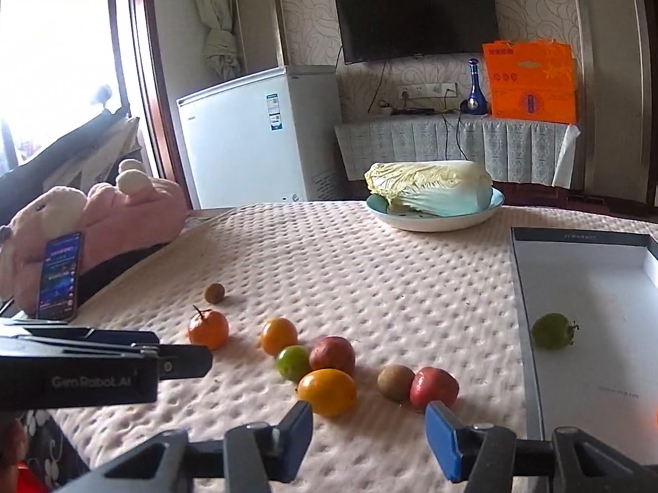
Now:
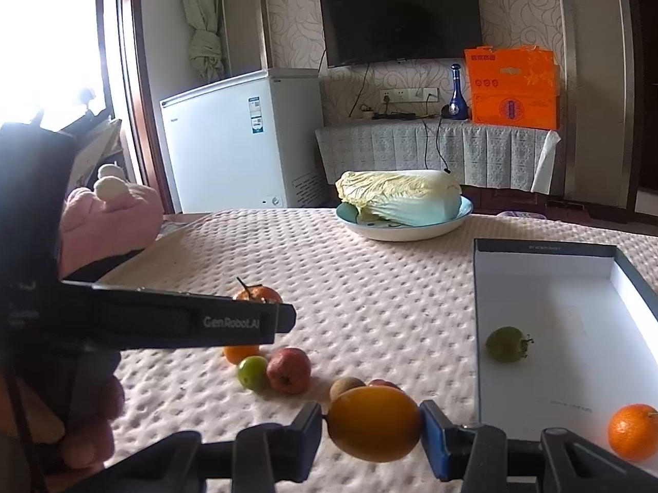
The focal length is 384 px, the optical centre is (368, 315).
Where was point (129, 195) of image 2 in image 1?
[152, 189]
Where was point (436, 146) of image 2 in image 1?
[456, 140]
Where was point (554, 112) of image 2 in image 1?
[573, 105]
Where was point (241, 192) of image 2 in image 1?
[260, 189]
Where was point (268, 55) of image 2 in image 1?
[284, 52]
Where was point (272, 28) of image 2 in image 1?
[287, 25]
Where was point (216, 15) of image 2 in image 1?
[230, 14]
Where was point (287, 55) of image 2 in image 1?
[303, 52]
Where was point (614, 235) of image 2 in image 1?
[643, 226]
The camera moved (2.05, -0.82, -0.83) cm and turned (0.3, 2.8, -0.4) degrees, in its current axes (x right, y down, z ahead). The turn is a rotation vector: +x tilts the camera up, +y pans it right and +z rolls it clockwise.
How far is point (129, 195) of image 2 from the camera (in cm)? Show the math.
Same point in image 1: (152, 189)
Lens distortion: too large to triangulate
Depth ≈ 54.5 cm
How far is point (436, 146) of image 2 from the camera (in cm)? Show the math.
Same point in image 1: (456, 140)
Lens distortion: too large to triangulate
Depth ≈ 170.7 cm
